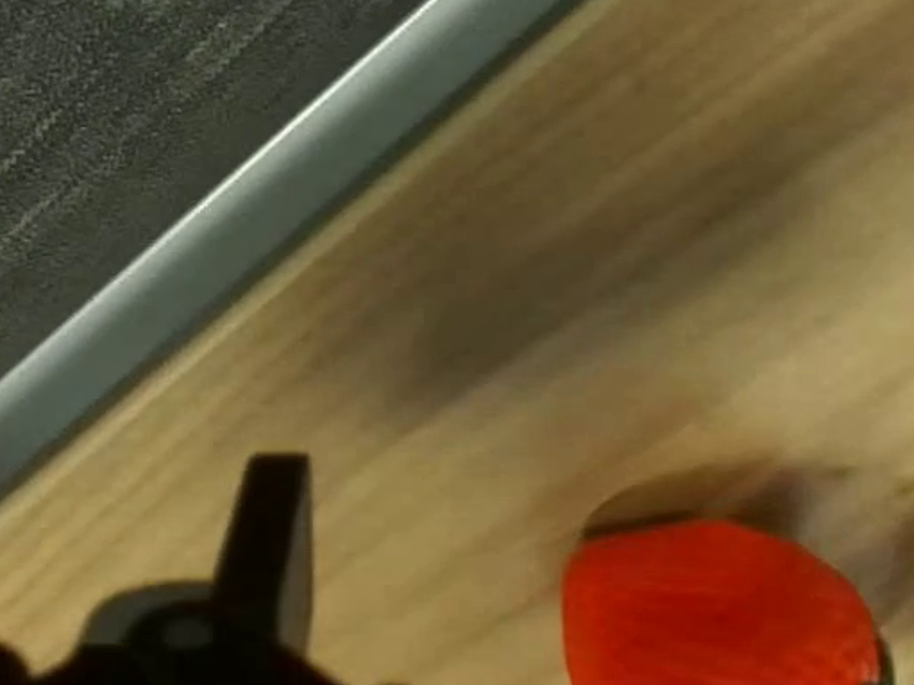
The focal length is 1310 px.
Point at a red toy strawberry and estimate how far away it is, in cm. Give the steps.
Position in the image: (716, 653)
Endpoints: (564, 656), (889, 656)
Span in the image = 889 - 564 = 325 px
Physical span ≈ 4.6 cm
Depth = focal length · physical span / span in the image = 1310 · 4.6 / 325 = 18.5 cm
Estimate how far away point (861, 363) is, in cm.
20.0
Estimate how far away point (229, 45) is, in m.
1.223
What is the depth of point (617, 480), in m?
0.207
